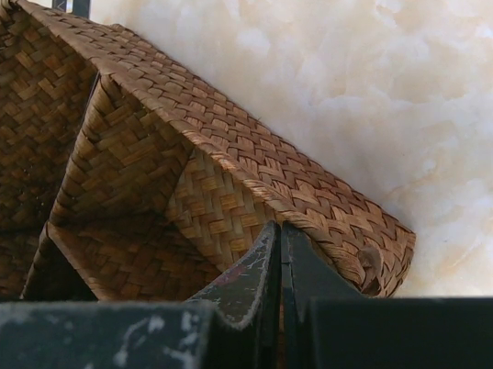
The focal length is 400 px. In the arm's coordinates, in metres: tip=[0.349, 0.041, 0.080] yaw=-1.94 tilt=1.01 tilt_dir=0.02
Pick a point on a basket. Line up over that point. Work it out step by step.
Basket: pixel (117, 161)
Spot straight below the gripper: (352, 217)
Gap right in the picture ≈ -0.107 m
Gap up in the picture ≈ 0.028 m
Picture right, in the arm's axes = (cos(yaw), sin(yaw)) = (cos(-1.94), sin(-1.94)) = (-0.361, -0.933)
Picture up, in the arm's axes = (-sin(yaw), cos(yaw)) = (0.933, -0.361)
Move = gap right * picture right + gap up * picture up = -0.107 * (-0.361, -0.933) + 0.028 * (0.933, -0.361) = (0.065, 0.090) m
New position = tip + move = (0.349, 0.041) + (0.065, 0.090) = (0.414, 0.131) m
Distance to move = sqrt(0.065^2 + 0.090^2) = 0.111 m
Lined up before the move (within 0.02 m)? 0.111 >= 0.02, so no
